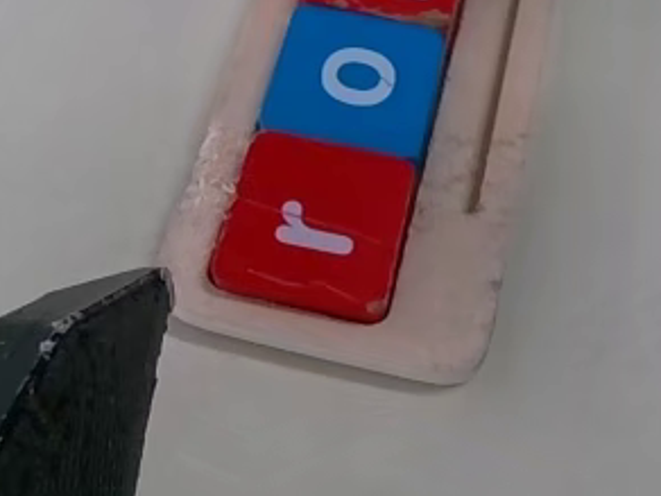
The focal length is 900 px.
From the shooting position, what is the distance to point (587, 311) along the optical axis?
0.528 ft

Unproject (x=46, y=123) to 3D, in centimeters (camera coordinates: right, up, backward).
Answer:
(-5.5, 2.4, -17.6)

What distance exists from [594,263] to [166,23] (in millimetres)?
99

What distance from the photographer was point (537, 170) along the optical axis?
0.567 feet

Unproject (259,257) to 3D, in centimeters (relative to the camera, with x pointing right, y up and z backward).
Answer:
(-1.2, -0.1, -15.5)

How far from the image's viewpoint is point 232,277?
0.506 feet

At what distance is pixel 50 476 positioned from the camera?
2.82 inches

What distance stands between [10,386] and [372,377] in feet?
0.301

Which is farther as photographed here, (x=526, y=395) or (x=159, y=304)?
(x=526, y=395)

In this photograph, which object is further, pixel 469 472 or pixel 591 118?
pixel 591 118

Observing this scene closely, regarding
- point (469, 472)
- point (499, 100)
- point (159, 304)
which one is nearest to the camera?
point (159, 304)

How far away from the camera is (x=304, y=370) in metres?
0.156

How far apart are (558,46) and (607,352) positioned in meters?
0.068

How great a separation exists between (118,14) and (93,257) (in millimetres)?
55

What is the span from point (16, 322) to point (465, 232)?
3.95 inches

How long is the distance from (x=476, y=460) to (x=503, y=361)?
0.061 ft

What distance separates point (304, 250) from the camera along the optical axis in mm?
155

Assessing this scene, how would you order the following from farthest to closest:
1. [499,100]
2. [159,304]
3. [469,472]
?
1. [499,100]
2. [469,472]
3. [159,304]

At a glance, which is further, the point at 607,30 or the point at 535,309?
the point at 607,30

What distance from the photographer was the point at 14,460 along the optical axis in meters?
0.066

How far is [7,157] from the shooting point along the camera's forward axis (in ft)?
0.567

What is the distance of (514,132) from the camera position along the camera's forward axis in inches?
6.81

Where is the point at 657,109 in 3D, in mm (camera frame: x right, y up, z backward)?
(68, 29, -180)
